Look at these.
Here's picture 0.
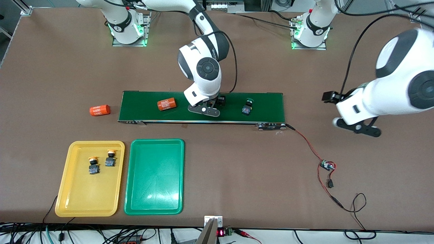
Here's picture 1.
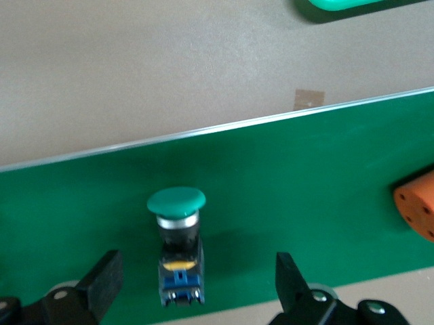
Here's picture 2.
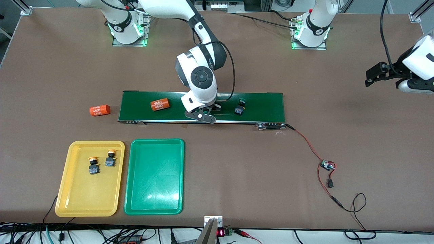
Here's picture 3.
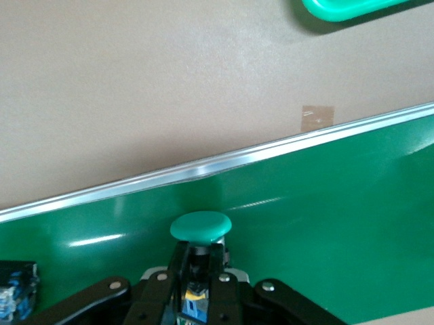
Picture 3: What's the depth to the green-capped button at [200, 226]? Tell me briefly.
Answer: The depth is 0.167 m.
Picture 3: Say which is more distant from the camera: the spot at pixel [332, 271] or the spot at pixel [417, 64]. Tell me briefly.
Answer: Looks like the spot at pixel [417, 64].
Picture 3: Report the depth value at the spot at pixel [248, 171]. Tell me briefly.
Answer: Looks like 0.180 m.
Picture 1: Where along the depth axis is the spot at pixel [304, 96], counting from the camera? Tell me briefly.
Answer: About 0.254 m from the camera.
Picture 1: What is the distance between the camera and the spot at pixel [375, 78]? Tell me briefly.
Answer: Looks like 0.255 m.
